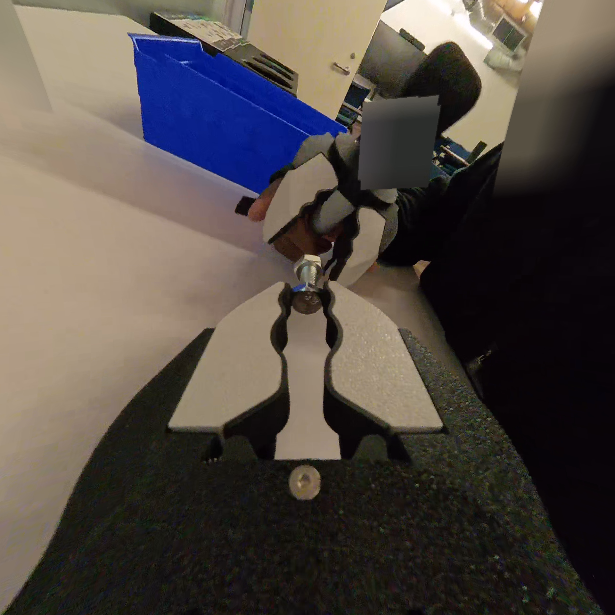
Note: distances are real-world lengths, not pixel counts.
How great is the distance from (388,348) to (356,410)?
0.029 m

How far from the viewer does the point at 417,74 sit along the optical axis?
170 millimetres

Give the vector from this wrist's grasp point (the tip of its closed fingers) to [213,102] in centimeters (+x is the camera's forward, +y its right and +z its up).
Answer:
(15.4, -10.9, 22.7)

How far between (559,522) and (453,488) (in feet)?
0.852

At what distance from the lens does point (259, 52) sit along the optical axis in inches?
52.05

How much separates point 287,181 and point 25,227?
0.196m

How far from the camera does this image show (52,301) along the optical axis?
0.164 meters

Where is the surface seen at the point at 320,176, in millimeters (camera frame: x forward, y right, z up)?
(184, 9, 93)

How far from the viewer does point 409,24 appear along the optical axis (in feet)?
13.791

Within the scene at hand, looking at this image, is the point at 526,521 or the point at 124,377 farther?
the point at 124,377

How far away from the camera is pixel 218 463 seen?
53 millimetres

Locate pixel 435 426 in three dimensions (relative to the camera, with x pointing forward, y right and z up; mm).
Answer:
(64, 32, -30)

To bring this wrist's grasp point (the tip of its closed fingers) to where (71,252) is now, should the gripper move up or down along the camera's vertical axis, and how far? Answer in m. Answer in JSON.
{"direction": "up", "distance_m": 0.031}

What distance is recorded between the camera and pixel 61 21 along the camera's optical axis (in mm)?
491

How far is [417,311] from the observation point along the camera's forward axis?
360mm

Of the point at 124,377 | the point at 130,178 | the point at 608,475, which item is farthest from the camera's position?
the point at 130,178

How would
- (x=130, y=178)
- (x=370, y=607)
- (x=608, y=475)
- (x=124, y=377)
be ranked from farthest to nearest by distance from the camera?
(x=130, y=178)
(x=608, y=475)
(x=124, y=377)
(x=370, y=607)

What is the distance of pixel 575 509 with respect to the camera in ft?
0.633

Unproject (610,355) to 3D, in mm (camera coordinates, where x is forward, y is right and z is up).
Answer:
(185, 217, -34)

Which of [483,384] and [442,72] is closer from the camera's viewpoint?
[442,72]

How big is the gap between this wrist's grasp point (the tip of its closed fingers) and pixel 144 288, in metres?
0.137

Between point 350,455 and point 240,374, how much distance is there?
139 mm

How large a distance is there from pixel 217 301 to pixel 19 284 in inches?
4.70

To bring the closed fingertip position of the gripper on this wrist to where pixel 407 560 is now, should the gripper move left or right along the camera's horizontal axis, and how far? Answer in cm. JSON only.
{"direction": "right", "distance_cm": 1.6}

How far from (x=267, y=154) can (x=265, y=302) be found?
301mm

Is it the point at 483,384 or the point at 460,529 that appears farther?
the point at 483,384

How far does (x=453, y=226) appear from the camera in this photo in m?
0.385
